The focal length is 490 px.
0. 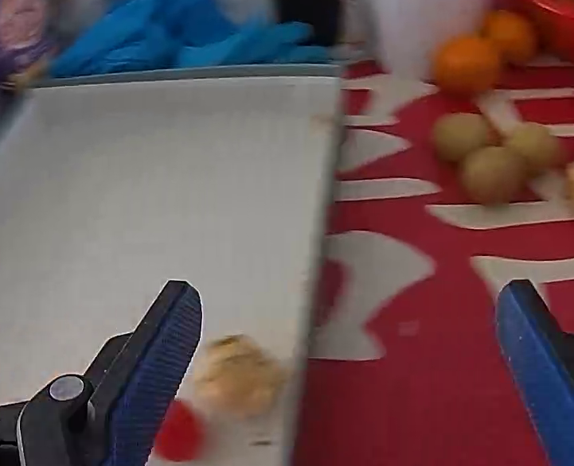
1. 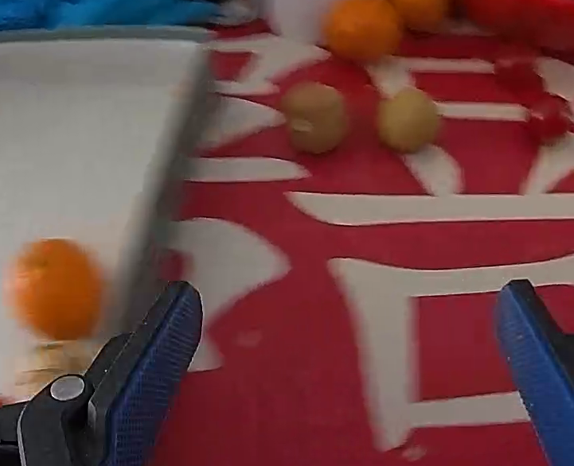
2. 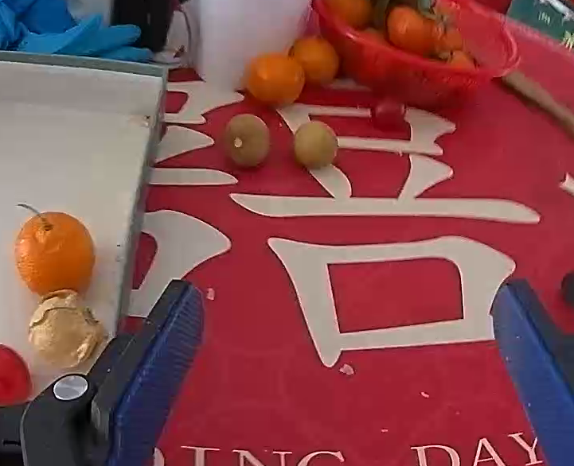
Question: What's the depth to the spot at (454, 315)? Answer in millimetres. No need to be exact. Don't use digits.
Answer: Two hundred twenty-five millimetres

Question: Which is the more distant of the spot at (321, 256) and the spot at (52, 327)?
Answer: The spot at (321, 256)

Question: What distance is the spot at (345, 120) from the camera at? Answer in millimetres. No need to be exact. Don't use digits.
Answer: Three hundred six millimetres

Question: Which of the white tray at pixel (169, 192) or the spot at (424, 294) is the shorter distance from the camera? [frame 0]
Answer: The spot at (424, 294)

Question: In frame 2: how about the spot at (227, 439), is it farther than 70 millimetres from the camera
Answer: Yes

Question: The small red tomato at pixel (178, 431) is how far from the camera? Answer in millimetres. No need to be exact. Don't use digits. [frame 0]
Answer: One hundred fifty-six millimetres

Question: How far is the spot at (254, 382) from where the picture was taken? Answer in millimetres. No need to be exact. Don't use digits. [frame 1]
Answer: One hundred fifty-seven millimetres

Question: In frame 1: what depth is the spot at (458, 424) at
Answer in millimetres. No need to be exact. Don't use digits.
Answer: One hundred forty-three millimetres

